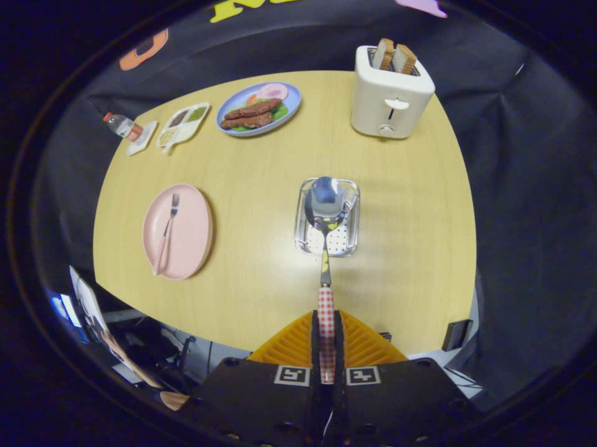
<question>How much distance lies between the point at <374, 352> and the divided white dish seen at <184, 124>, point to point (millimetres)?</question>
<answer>633</answer>
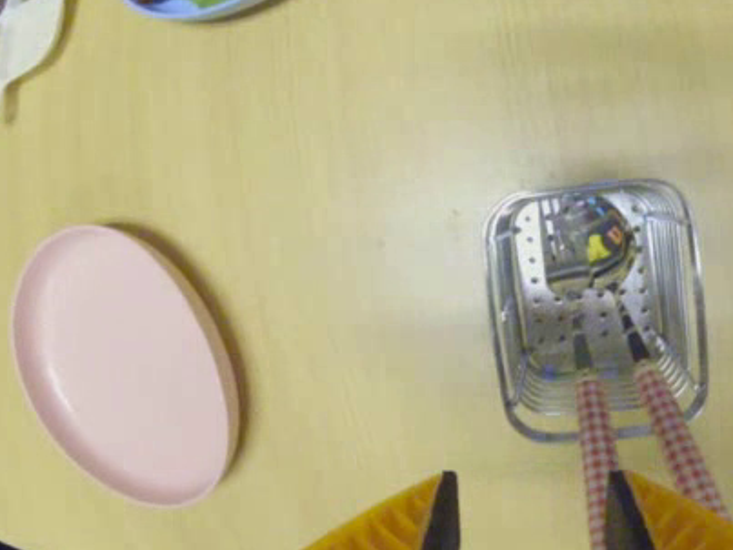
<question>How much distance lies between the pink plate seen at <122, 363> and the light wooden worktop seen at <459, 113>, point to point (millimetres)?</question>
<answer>289</answer>
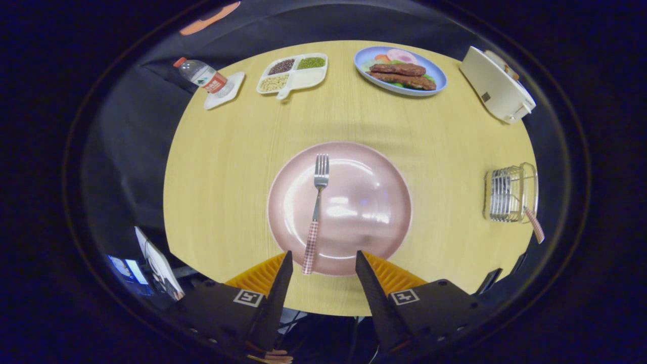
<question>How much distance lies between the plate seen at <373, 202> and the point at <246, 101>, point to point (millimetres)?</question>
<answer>353</answer>
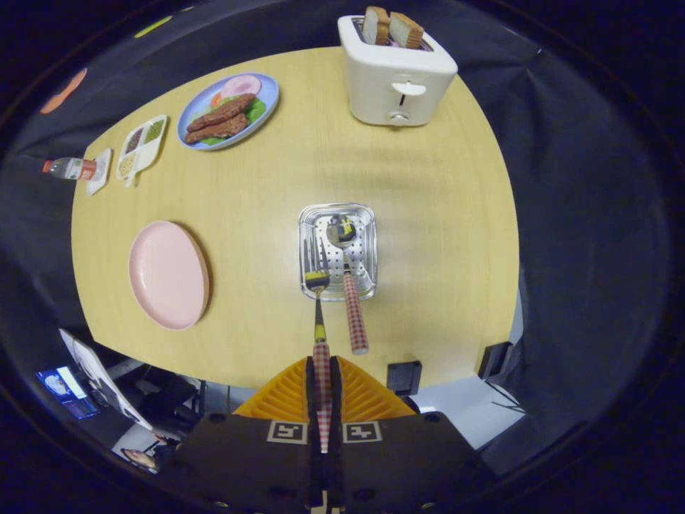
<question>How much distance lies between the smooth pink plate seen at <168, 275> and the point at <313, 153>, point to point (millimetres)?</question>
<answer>343</answer>
